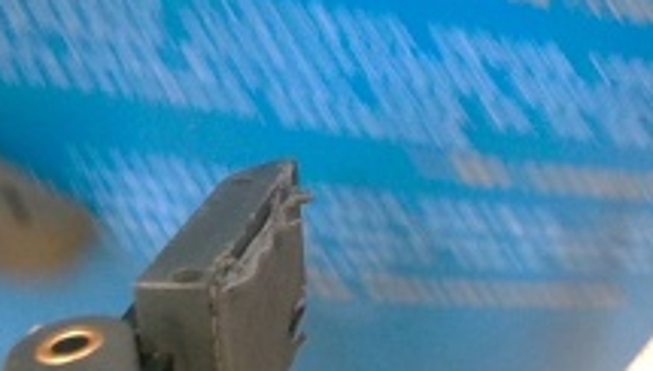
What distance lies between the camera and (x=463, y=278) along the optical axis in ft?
0.491

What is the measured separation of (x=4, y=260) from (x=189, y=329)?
0.222 feet

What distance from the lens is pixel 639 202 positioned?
137 mm

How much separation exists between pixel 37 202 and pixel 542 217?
3.81 inches

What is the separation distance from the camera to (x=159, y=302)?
0.069 meters

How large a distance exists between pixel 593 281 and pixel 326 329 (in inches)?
2.56

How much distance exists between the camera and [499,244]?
143mm

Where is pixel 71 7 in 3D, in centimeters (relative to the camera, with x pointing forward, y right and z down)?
(10.2, -3.6, -2.6)

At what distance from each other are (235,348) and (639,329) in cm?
13.5

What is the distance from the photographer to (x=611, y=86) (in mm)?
117

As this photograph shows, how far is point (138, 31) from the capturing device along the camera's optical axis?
4.10 inches

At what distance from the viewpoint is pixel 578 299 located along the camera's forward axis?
15.8cm

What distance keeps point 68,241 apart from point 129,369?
7.3 centimetres

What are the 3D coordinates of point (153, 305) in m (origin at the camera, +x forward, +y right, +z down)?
(0.069, -0.017, 0.012)

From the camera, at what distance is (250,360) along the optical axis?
7.8 centimetres

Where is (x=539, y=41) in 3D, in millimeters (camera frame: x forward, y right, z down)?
(111, 37, -25)

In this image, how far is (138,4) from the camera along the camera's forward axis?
101 mm
